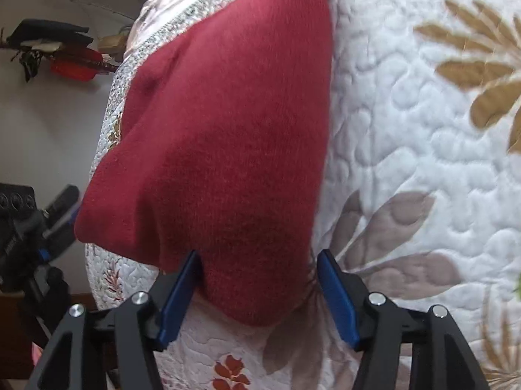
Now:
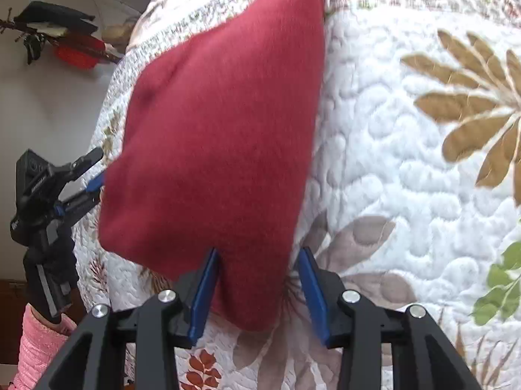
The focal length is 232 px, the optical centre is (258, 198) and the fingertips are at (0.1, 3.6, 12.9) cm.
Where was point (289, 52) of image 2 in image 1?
[298, 23]
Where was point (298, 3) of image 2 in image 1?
out of view
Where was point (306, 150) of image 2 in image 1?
[323, 119]
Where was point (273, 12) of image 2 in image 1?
out of view
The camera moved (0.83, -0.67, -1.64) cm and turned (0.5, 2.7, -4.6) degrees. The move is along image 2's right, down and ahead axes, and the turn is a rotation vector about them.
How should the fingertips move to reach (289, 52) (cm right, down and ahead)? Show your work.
In image 1: (298, 23)
Lens distortion: too large to triangulate
Estimated depth ≈ 12.4 cm
Right of the camera ≈ 1.9 cm
Down from the camera ≈ -9.2 cm
Offset = (right, down, depth) − fingertips = (1.9, -9.2, 12.4) − (0.1, 3.6, 12.9) = (1.8, -12.8, -0.5) cm
Would closing now pinch that exact spot? no
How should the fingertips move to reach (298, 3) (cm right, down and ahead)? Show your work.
In image 1: out of view, so can't triangulate
Estimated depth ≈ 13.0 cm
Right of the camera ≈ 3.1 cm
Down from the camera ≈ -15.1 cm
Offset = (right, down, depth) − fingertips = (3.1, -15.1, 13.0) − (0.1, 3.6, 12.9) = (3.0, -18.7, 0.1) cm
Would closing now pinch that exact spot? no
